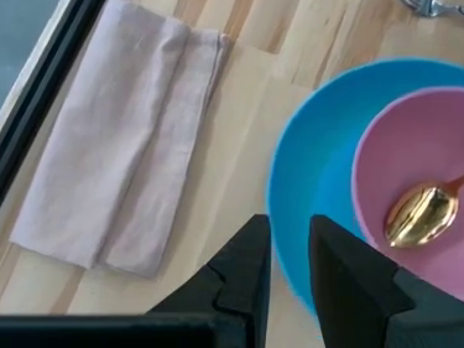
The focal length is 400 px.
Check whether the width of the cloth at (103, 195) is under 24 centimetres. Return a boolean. True
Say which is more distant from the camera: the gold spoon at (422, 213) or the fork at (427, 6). fork
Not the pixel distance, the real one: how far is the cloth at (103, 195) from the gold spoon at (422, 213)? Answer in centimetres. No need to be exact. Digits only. 26
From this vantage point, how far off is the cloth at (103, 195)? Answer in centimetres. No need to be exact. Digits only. 34
